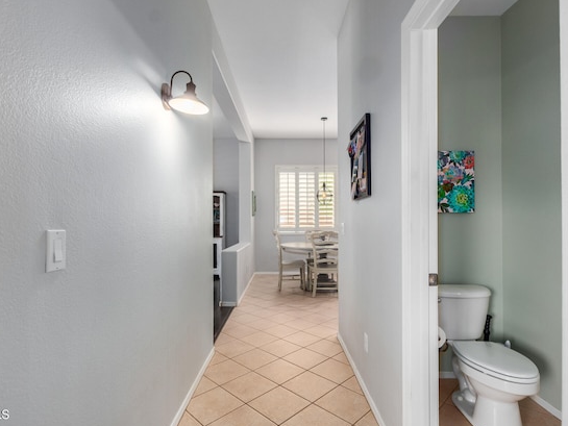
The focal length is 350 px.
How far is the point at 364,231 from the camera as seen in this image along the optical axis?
239cm

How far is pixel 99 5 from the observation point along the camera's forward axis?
3.58ft

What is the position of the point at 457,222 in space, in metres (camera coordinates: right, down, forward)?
(1.26, 0.07, 2.59)

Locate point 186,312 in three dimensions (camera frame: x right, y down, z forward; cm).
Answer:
(-61, 62, 214)

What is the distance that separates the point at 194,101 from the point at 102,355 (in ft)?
3.89

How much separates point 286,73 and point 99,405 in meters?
3.72

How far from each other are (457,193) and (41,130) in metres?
2.52

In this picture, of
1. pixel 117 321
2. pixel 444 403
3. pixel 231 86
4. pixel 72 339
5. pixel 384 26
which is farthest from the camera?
pixel 231 86

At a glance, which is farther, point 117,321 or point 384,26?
point 384,26

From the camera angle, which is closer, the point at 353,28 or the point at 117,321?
the point at 117,321

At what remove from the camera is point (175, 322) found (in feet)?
6.31

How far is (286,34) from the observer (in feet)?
10.4

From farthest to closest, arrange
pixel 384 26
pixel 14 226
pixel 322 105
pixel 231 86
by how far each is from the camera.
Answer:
1. pixel 322 105
2. pixel 231 86
3. pixel 384 26
4. pixel 14 226

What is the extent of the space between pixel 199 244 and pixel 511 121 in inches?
93.4

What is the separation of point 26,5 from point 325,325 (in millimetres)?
3703

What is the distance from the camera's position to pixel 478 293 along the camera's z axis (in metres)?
2.40

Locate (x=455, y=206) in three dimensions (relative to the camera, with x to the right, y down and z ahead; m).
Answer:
(1.24, -0.05, 2.56)

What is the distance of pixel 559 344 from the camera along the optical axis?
212cm

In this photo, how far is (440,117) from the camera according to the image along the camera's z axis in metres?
2.57

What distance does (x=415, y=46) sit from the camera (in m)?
1.57

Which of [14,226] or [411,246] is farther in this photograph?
[411,246]

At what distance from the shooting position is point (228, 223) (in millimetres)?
7283

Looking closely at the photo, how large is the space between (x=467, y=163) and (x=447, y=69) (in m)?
0.70
